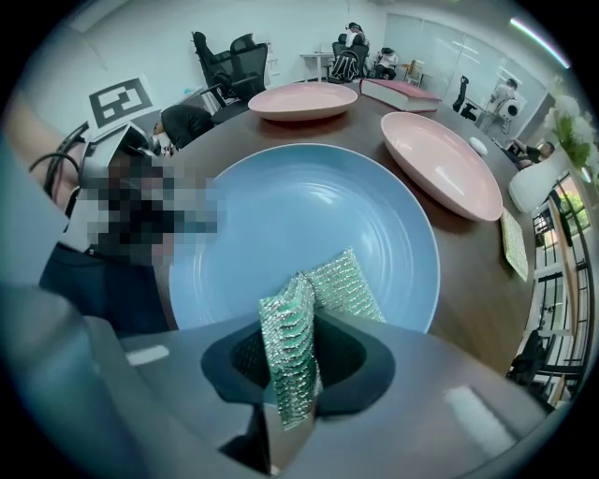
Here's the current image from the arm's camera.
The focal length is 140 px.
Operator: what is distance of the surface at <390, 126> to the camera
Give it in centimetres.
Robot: 17.8
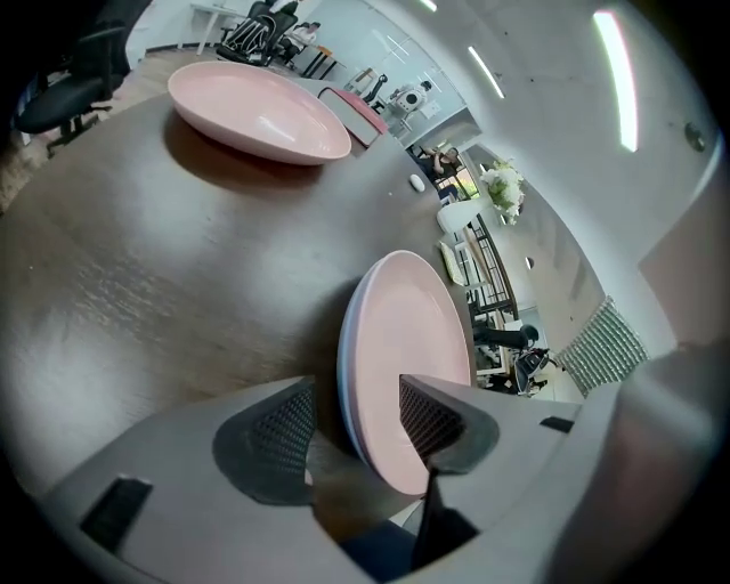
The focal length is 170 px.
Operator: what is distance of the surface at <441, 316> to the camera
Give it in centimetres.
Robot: 22.4
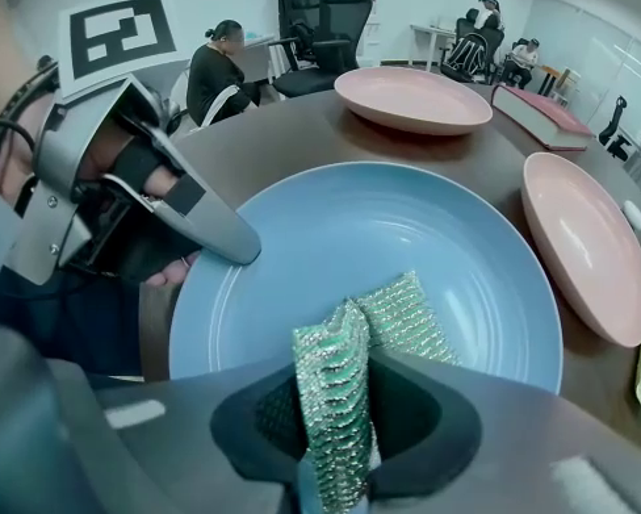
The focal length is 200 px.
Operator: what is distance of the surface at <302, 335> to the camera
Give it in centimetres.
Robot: 8.7
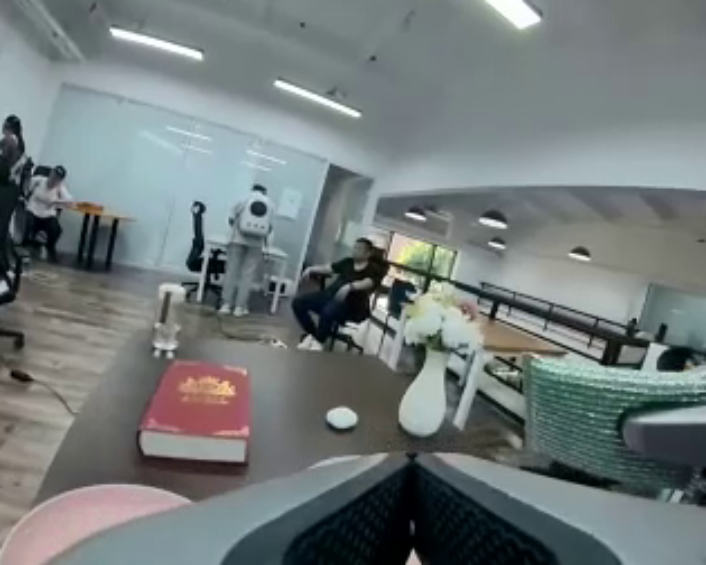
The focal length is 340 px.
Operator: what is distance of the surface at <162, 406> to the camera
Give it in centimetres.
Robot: 51.7
